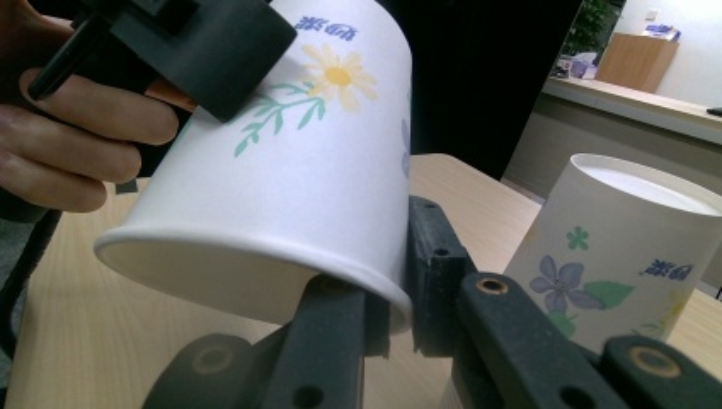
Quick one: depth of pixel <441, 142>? approx. 1.207 m
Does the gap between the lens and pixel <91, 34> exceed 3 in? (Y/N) Y
